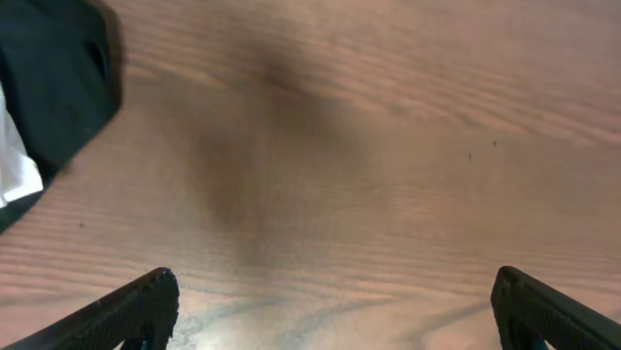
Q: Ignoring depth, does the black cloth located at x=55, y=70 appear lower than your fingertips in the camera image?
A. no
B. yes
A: A.
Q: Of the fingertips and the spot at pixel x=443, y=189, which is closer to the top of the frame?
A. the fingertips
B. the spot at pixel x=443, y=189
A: B.
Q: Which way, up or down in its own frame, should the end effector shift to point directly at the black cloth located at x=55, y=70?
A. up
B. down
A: A.
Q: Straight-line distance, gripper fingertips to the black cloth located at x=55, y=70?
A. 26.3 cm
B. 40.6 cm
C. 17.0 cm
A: A.
